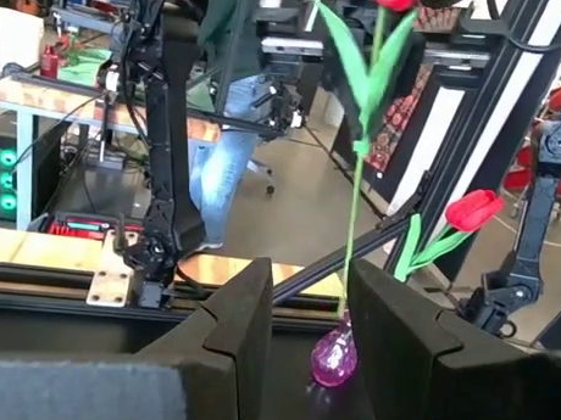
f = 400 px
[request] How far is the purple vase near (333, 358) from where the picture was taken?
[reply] 0.530 m
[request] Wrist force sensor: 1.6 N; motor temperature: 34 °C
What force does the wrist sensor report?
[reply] 1.6 N
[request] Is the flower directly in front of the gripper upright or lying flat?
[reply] The flower directly in front of the gripper is upright.
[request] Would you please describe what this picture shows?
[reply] The picture shows a dark gripper in front of a green-stemmed artificial flower and a shiny purple vase on a black surface, with another red tulip, robotic arms and a person in jeans in a workshop-like room beyond.
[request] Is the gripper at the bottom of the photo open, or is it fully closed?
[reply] It is open.
